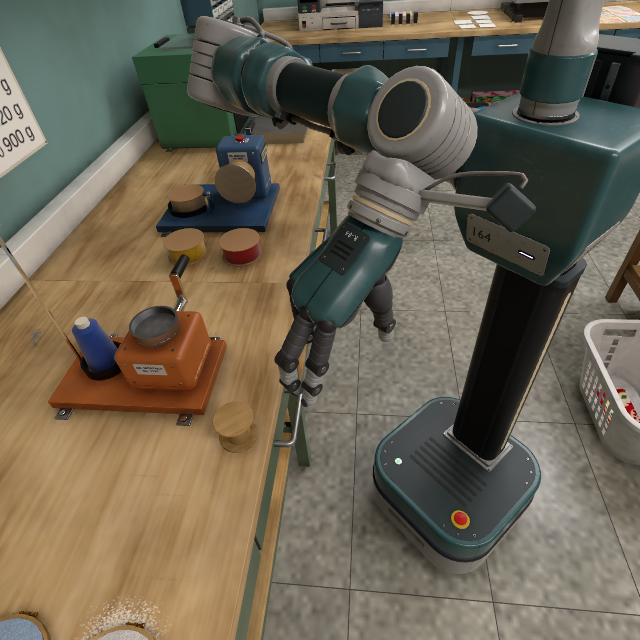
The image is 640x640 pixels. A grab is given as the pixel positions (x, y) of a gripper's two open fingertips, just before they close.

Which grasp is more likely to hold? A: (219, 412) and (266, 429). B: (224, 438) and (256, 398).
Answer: A

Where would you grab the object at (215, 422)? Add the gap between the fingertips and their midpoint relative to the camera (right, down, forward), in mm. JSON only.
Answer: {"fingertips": [[211, 439], [261, 419]], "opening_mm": 84, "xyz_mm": [-133, 174, 695]}

